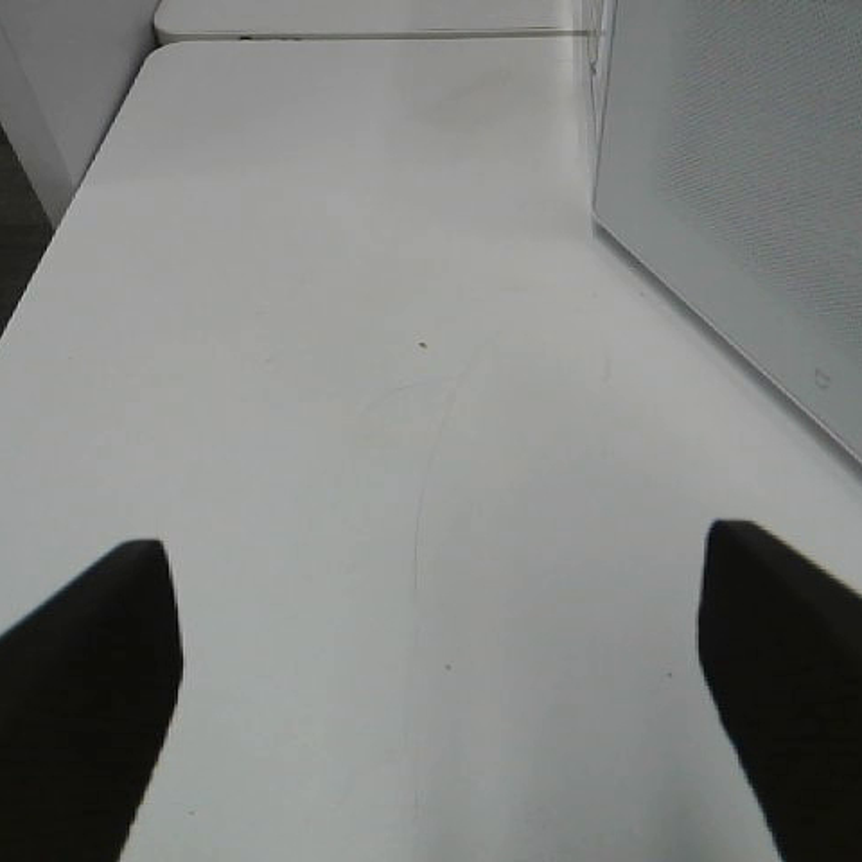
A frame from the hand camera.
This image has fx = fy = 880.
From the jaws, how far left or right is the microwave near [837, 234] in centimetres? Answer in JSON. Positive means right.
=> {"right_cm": 17}
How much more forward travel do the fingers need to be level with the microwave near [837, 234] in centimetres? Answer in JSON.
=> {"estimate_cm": 27}
